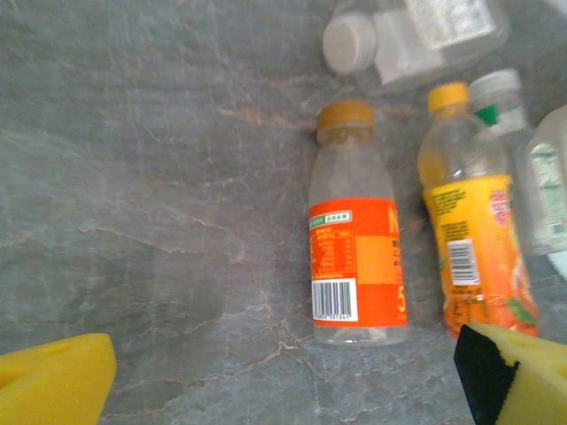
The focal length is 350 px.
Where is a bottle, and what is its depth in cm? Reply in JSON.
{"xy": [357, 279], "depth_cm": 19.9}
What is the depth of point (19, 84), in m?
0.196
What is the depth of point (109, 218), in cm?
20.5
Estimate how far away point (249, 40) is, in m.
0.258
